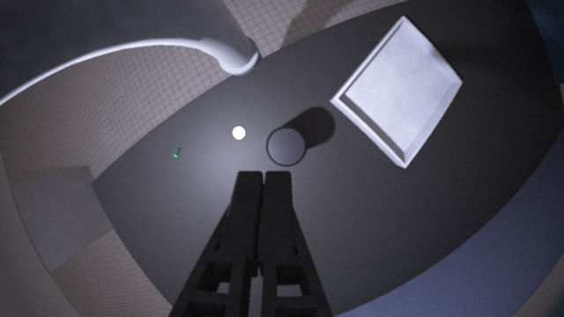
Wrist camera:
d(the tray at column 399, row 92, the can at column 286, row 146)	307 millimeters
the spot at column 283, row 110 z-depth	452 millimeters
the spot at column 448, row 264 camera depth	465 millimeters
the can at column 286, row 146 depth (from camera)	342 millimeters
greater camera distance (the spot at column 183, row 34, the coin at column 239, row 132)	the coin at column 239, row 132
line length the spot at column 448, row 89 to the coin at column 239, row 132	529 millimeters
lens-to-tray at column 399, row 92 distance	431 millimeters
